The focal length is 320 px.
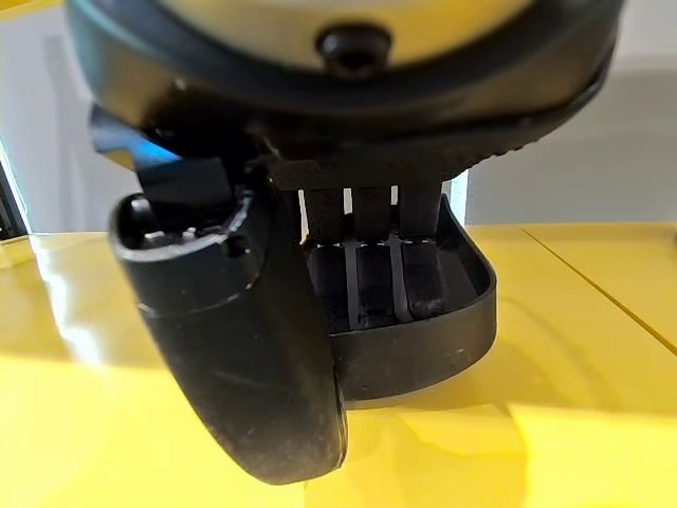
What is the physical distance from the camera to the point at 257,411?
6.3 cm

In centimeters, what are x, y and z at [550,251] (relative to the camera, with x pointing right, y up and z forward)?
(20.5, 1.4, 30.4)

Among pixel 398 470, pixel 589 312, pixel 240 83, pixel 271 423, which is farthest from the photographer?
pixel 589 312

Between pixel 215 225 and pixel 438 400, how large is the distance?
12.4 cm

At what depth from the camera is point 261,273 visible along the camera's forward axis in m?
0.053

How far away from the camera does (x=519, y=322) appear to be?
195mm

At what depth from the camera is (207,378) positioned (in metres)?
0.058

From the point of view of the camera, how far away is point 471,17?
0.140 feet

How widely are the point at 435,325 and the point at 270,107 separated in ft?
0.207

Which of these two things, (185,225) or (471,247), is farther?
(471,247)

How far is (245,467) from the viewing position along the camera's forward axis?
70 mm

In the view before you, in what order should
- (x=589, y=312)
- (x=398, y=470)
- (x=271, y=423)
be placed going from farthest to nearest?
(x=589, y=312), (x=398, y=470), (x=271, y=423)

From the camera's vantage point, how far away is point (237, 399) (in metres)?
0.061

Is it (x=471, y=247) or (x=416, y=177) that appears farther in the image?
(x=471, y=247)

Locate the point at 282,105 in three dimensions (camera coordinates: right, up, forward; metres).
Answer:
(-0.008, 0.024, 0.047)

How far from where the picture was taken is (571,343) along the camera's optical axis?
17.4 cm

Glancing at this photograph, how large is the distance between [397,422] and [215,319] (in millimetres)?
104

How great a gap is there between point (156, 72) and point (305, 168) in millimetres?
31

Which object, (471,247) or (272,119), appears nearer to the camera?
(272,119)

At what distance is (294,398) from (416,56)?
6.2 cm

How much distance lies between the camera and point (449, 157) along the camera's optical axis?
62 millimetres

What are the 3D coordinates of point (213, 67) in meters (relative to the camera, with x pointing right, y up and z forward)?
(-0.017, 0.027, 0.044)
